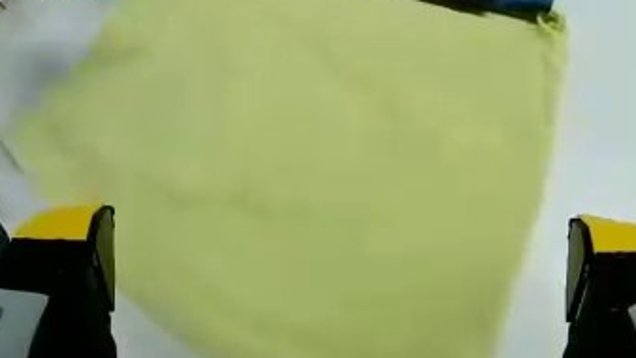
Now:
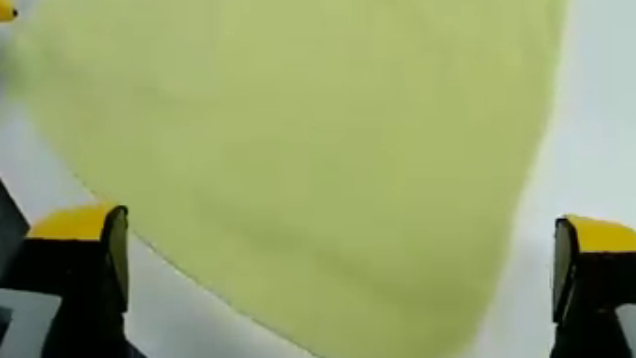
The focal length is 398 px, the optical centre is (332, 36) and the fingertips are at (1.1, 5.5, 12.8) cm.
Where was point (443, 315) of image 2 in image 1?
out of view
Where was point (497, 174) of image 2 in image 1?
[492, 255]
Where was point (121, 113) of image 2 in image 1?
[134, 206]
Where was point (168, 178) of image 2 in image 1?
[178, 266]
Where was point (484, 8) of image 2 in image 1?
[478, 103]
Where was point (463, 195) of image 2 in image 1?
[461, 276]
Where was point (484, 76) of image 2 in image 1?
[478, 172]
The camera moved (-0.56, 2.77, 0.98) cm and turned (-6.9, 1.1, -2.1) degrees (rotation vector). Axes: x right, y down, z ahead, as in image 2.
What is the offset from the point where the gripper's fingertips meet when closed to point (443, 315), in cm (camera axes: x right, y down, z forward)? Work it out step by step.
Match in image 1: out of view, so can't triangulate
Depth by eye ≈ 11.1 cm
Right of the camera ≈ 3.9 cm
Down from the camera ≈ 9.8 cm
From the fingertips = (right, down, depth) - fingertips = (3.9, 9.8, 11.1) - (1.1, 5.5, 12.8) = (2.8, 4.3, -1.7) cm
Between the fingers? no
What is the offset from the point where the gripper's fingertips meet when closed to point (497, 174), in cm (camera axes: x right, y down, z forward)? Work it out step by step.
Match in image 1: (492, 255)
Lens distortion: too large to triangulate
Depth by eye ≈ 13.9 cm
Right of the camera ≈ 6.4 cm
Down from the camera ≈ 5.4 cm
From the fingertips = (right, down, depth) - fingertips = (6.4, 5.4, 13.9) - (1.1, 5.5, 12.8) = (5.3, -0.1, 1.1) cm
Between the fingers? no
